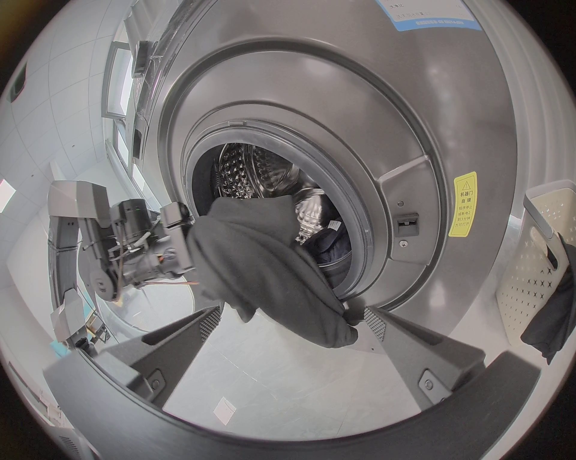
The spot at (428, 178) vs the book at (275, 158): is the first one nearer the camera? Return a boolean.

not visible

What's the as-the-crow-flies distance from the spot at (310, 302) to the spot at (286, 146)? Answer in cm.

20 cm

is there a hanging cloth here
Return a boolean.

true

